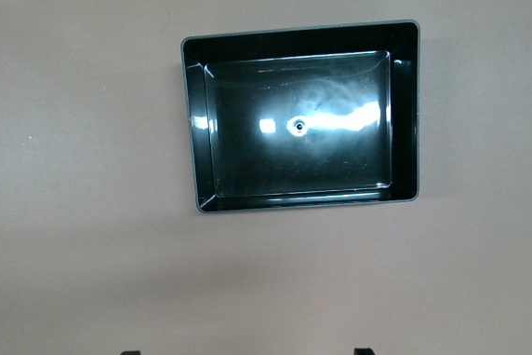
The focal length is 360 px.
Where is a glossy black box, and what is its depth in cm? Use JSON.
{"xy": [303, 116], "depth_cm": 59.7}
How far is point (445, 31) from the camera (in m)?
0.57
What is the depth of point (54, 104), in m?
0.60
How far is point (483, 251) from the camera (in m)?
0.63
